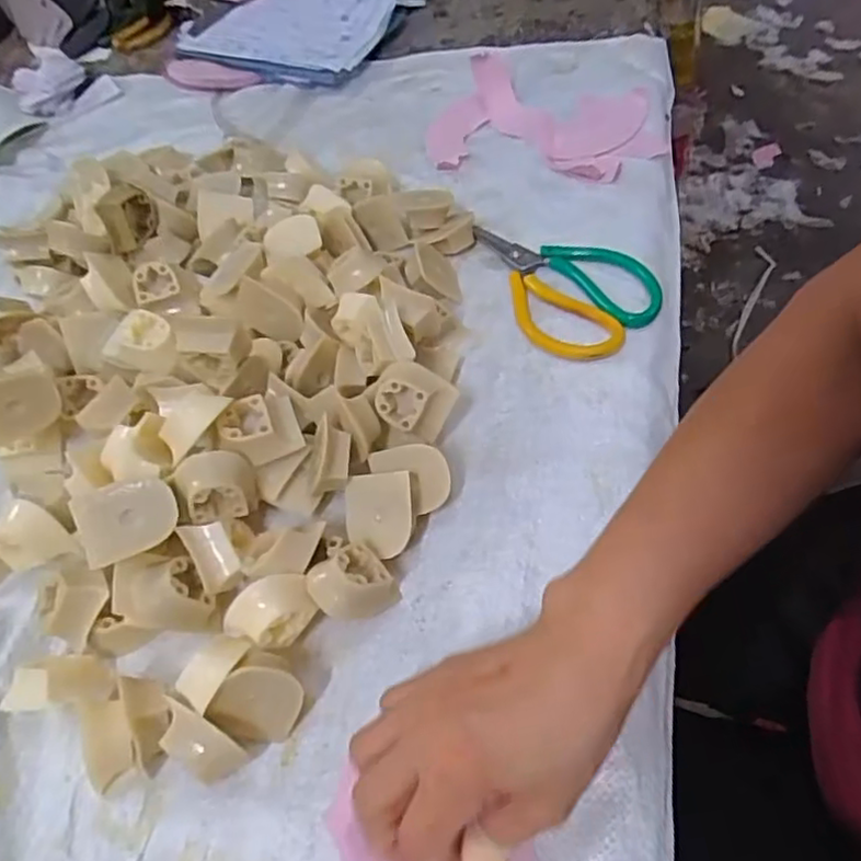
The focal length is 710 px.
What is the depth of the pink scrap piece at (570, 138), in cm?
63.7
